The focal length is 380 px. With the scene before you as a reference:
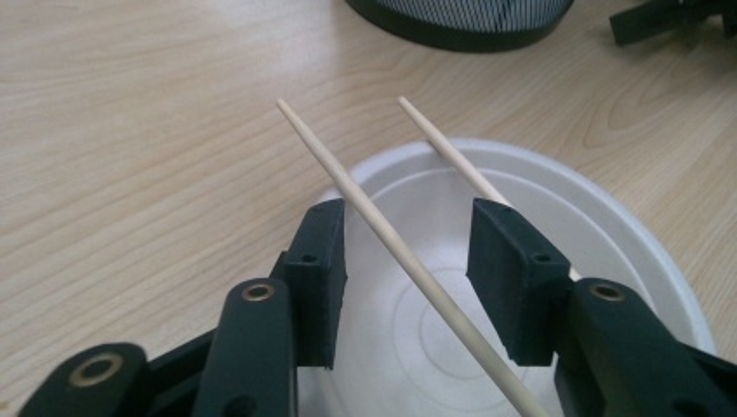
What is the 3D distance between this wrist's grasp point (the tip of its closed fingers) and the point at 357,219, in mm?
19

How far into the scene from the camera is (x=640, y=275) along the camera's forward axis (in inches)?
5.33

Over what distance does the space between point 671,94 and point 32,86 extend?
1.319ft

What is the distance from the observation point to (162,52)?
0.758ft

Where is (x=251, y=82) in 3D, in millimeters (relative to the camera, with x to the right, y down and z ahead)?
(-70, -76, 225)

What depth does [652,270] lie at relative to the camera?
0.13 metres

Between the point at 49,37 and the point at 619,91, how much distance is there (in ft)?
1.21

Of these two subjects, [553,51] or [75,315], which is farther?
[553,51]

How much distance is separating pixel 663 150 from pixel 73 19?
380 millimetres

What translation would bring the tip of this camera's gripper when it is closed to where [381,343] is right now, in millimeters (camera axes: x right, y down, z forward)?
(-5, 46, 35)

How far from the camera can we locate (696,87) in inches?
10.62

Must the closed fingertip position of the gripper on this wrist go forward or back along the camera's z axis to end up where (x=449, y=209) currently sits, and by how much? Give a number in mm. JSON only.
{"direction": "forward", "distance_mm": 49}

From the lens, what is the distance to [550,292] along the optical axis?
7.4 cm

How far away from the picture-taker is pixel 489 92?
0.795ft

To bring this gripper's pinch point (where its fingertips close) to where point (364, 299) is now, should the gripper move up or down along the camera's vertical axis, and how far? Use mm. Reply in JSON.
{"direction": "down", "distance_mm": 29}

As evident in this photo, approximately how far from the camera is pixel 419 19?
249 mm

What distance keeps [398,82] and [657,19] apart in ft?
0.62

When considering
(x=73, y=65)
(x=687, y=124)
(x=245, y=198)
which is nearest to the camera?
(x=245, y=198)

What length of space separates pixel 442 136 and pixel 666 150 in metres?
0.18

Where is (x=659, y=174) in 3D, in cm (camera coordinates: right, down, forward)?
(17.0, -2.0, 21.9)

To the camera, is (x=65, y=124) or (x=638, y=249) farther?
(x=65, y=124)

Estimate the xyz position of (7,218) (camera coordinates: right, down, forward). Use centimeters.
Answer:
(-15.8, 0.4, 16.4)

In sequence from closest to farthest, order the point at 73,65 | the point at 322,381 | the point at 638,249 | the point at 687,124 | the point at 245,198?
the point at 322,381, the point at 638,249, the point at 245,198, the point at 73,65, the point at 687,124

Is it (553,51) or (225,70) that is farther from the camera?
(553,51)

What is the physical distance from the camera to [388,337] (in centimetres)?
15.0

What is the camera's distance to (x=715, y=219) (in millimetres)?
205

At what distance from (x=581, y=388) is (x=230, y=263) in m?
0.14
